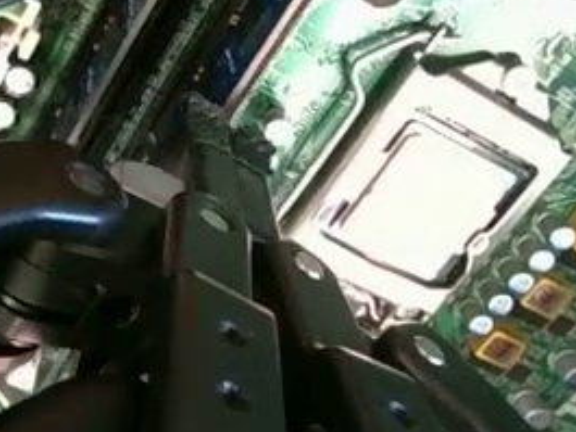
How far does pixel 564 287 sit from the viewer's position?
0.226 meters

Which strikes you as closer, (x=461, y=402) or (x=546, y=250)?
(x=461, y=402)

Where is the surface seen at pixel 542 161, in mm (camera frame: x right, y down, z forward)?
(56, -12, 205)

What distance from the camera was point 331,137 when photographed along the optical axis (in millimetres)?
196

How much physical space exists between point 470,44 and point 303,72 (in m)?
0.036

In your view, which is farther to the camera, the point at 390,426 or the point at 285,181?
the point at 285,181

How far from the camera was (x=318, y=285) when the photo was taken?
126 millimetres

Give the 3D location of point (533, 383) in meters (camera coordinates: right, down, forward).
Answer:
(0.065, 0.046, 0.248)

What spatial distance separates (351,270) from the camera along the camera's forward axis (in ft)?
0.692

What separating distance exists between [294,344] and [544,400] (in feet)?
0.527

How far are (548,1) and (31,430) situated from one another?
15.1cm

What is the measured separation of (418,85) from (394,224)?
0.034 metres

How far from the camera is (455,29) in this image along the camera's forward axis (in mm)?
188

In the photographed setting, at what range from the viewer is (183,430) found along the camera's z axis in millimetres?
76

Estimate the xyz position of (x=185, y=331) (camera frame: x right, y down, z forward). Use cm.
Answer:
(-1.1, 1.2, 9.0)

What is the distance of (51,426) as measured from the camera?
0.254 ft

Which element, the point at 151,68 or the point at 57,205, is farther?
the point at 151,68

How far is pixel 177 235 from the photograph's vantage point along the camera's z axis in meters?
0.111

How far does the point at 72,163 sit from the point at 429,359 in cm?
5.6

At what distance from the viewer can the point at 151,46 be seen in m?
0.173

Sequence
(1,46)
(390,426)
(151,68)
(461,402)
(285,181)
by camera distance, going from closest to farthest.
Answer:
(390,426), (461,402), (1,46), (151,68), (285,181)

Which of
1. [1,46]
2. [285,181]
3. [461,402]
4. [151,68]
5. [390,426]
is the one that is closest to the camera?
[390,426]

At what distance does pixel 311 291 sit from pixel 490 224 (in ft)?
0.322
